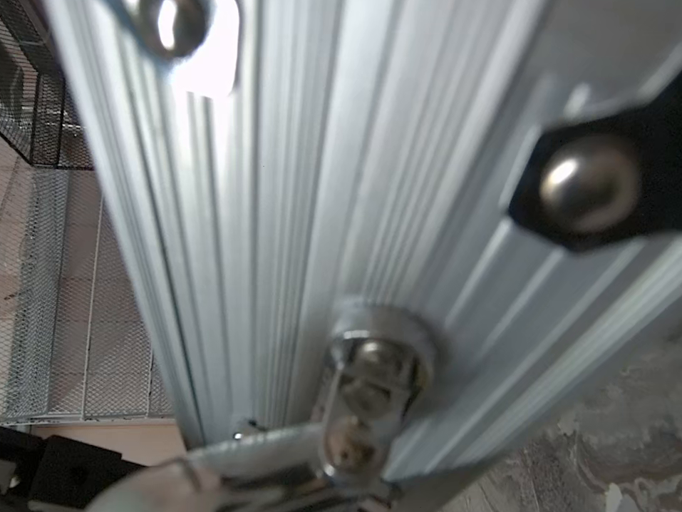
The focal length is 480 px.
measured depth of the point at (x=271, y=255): 58 mm
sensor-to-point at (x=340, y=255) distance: 56 mm
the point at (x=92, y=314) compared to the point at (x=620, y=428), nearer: the point at (x=620, y=428)
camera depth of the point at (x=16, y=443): 161 mm
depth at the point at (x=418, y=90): 42 mm
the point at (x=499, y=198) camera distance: 47 mm
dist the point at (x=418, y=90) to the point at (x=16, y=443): 180 mm
